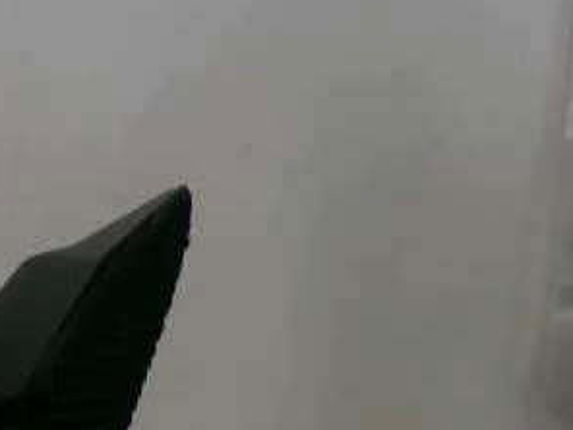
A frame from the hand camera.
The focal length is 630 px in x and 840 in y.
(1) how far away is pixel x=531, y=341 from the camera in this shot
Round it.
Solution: Roughly 20 in.
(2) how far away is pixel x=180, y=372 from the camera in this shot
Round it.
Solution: Roughly 22 in.
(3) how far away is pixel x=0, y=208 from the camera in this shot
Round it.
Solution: Roughly 22 in.
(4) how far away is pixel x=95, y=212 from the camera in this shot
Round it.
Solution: Roughly 21 in.
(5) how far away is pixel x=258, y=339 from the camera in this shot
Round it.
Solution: Roughly 22 in.
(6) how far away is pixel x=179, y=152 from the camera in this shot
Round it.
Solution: Roughly 21 in.
